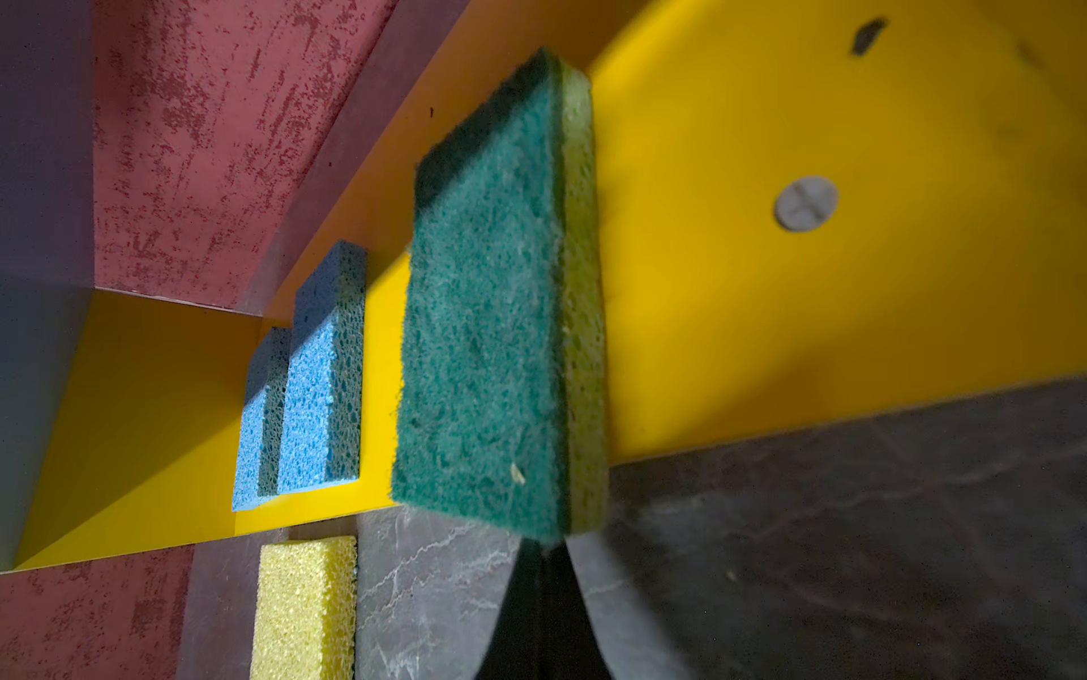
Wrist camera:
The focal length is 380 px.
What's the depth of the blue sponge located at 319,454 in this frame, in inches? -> 7.2 inches
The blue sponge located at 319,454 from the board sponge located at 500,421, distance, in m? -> 0.136 metres
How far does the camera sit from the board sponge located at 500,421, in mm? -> 91 millimetres
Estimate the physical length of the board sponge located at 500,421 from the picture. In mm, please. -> 116 millimetres
